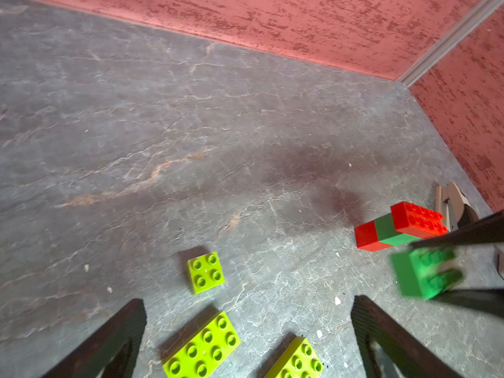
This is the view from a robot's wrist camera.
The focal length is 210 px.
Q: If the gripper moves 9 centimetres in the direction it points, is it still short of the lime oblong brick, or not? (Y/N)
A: N
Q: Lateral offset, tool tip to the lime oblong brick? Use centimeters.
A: That's 4.2 centimetres left.
